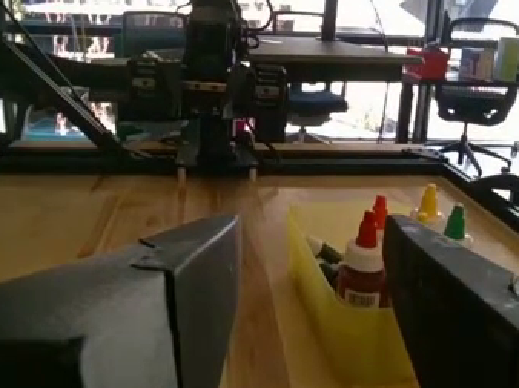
Sideways distance, fingertips to the small bottle at x=363, y=292 in cm? Reply in plain English. The lateral offset of the small bottle at x=363, y=292 from the gripper fingertips is 5.1 centimeters to the right.
What's the forward offset of the yellow tray at x=360, y=336 from the fingertips along the tool axis in cm? Reply in plain English. The gripper's remaining advance to be level with the yellow tray at x=360, y=336 is 17.4 centimeters.
Give me the depth of the small bottle at x=363, y=292. Use cm. Reply in plain English. Seen from the camera, the small bottle at x=363, y=292 lies at a depth of 33.6 centimeters.
What lateral correction lines the TCP up with the red cap at x=366, y=240 in cm? Reply in plain English. Centering the tool tip on the red cap at x=366, y=240 calls for a sideways translation of 5.3 centimeters to the right.
What direction, left or right, puts the gripper in line with the yellow tray at x=360, y=336? Reply in plain English. The yellow tray at x=360, y=336 lies to the gripper's right.
Approach-axis distance from fingertips to the red cap at x=366, y=240, please. Use cm. Reply in plain English. Ignoring sideways offset, the red cap at x=366, y=240 is ahead of the fingertips along the tool axis by 20.1 centimeters.
